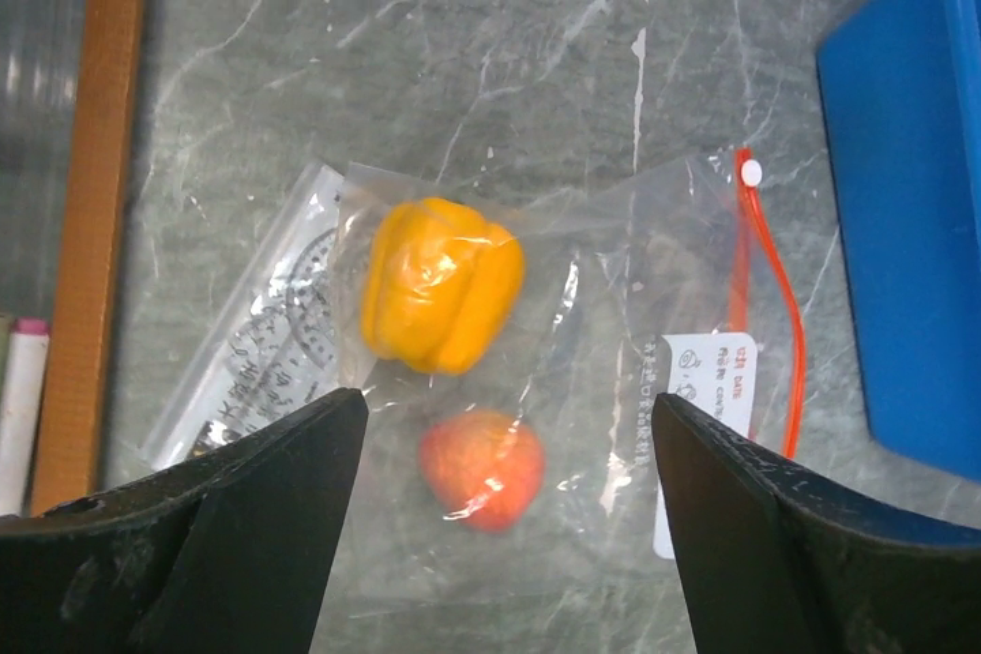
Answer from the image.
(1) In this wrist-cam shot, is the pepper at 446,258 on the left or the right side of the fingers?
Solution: left
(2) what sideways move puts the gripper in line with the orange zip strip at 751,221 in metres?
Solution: 0.15 to the right
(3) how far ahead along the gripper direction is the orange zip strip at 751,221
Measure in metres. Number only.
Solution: 0.23
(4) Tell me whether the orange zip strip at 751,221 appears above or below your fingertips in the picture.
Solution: above
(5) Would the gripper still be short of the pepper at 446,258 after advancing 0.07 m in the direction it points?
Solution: yes
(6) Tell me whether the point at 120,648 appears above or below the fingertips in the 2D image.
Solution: below
